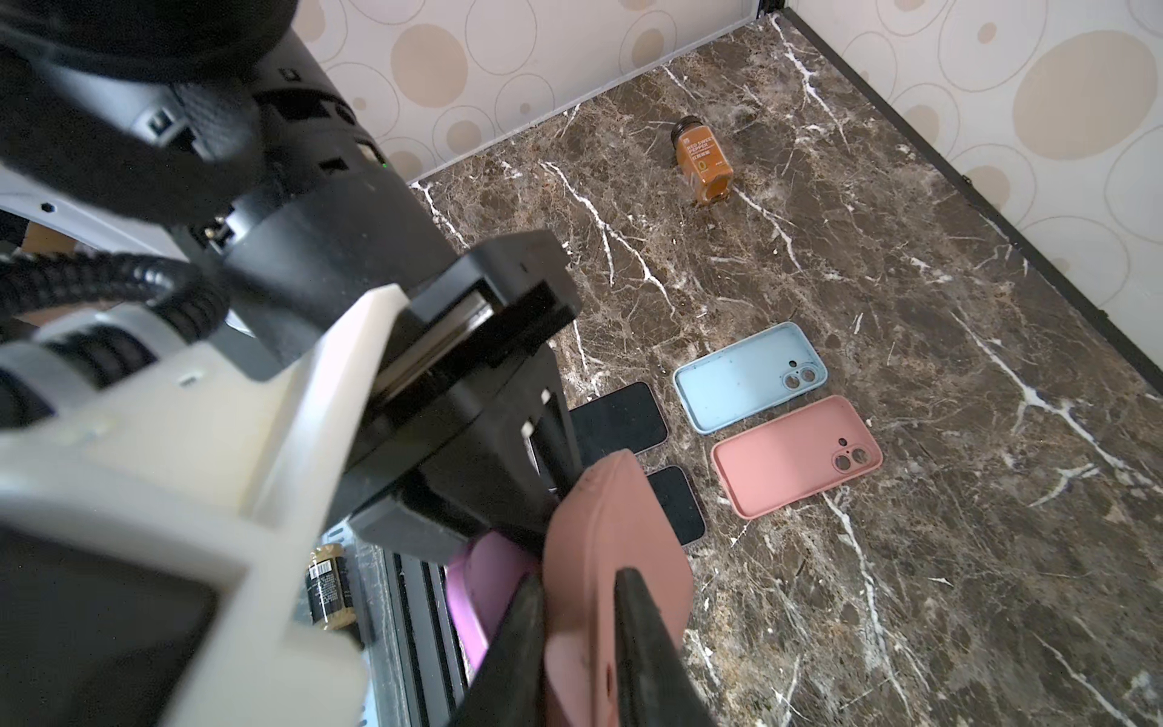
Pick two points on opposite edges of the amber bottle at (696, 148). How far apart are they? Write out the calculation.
True size ≈ 10.8 cm
Endpoints: (684, 121), (720, 198)
Apparent size = √((720 − 684)² + (198 − 121)²) = 85 px
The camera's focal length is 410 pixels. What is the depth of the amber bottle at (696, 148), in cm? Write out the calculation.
Depth = focal length × true size / apparent size = 410 × 10.8 / 85 = 52.1 cm
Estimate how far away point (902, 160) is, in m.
0.51
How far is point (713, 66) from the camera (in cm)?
61.9
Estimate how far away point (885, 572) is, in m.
0.37
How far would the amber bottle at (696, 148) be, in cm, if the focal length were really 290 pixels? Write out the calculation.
Depth = focal length × true size / apparent size = 290 × 10.8 / 85 = 36.8 cm
